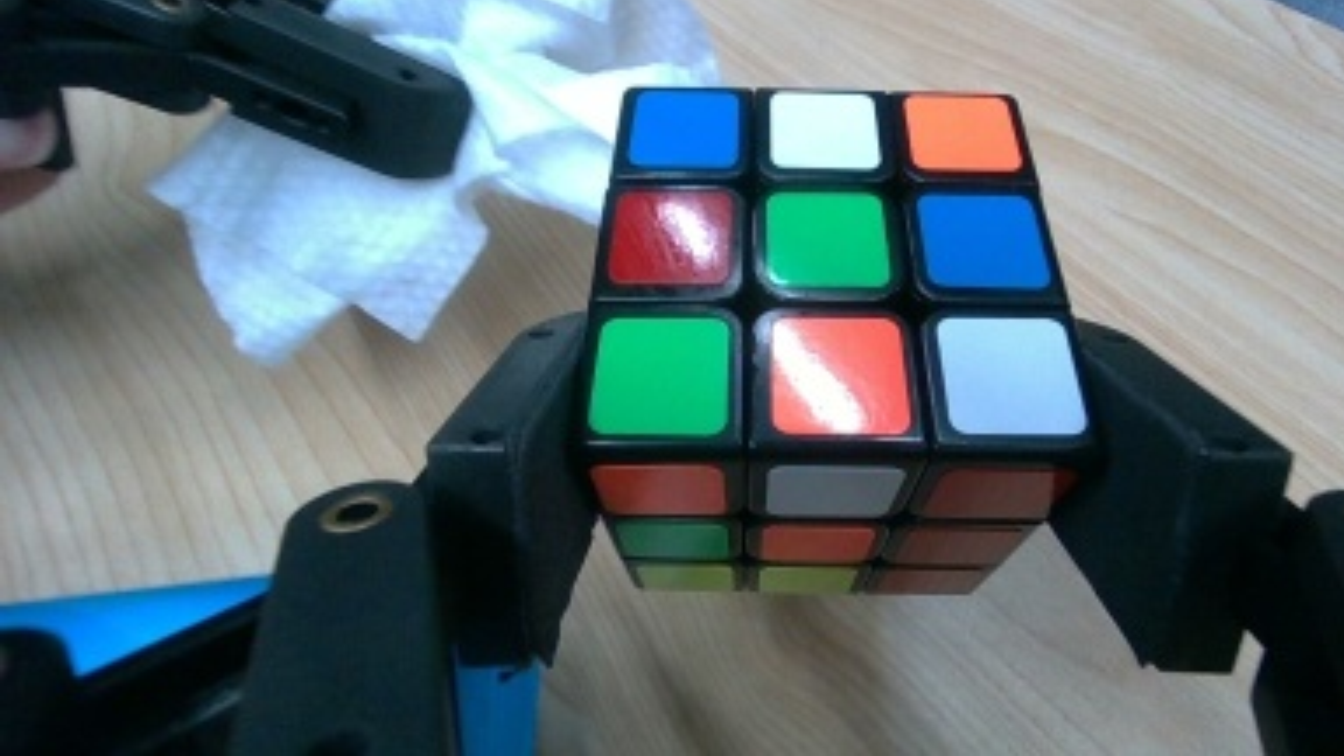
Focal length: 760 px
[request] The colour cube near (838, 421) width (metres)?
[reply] 0.049 m
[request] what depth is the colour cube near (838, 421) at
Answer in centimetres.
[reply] 7.2 cm
